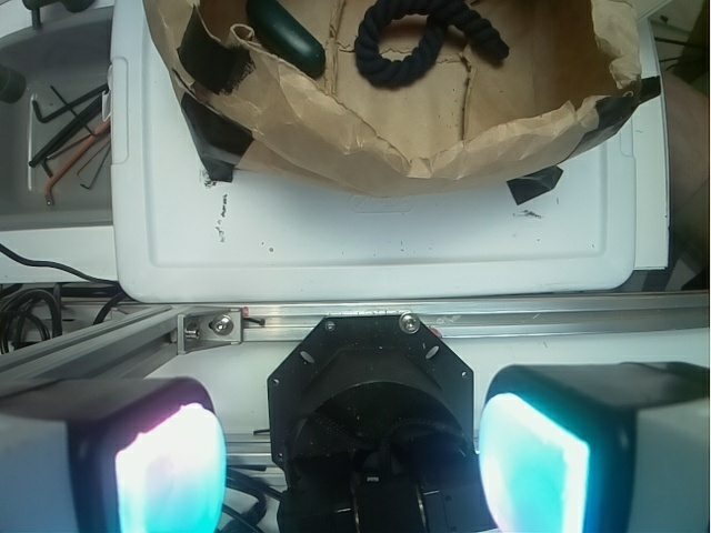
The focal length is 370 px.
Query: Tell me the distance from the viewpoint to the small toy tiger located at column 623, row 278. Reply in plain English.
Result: This image doesn't seem to have a small toy tiger in it.
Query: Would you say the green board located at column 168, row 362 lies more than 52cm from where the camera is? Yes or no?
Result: The camera can't see the green board from here.
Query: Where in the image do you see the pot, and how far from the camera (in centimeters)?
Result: No pot in view, so I can't say.
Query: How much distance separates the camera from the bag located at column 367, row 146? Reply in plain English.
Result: Along the camera's viewing axis, the bag located at column 367, row 146 is 15.8cm out.
